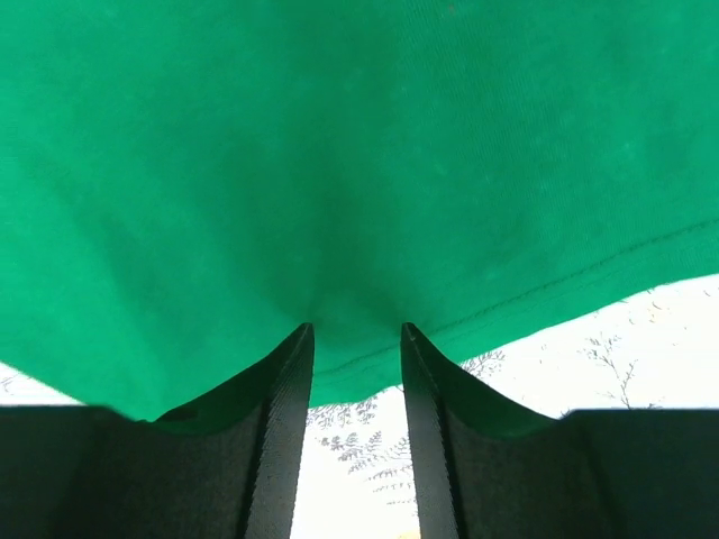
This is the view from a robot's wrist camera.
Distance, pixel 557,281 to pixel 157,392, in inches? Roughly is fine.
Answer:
Around 6 inches, point to point.
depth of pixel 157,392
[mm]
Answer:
Close to 176 millimetres.
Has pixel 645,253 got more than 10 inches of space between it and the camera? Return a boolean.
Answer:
false
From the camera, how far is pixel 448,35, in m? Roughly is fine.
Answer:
Roughly 0.10 metres from the viewpoint.
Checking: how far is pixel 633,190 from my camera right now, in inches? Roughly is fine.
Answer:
It's 5 inches away.
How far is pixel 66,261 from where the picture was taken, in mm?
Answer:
Looks like 139 millimetres.
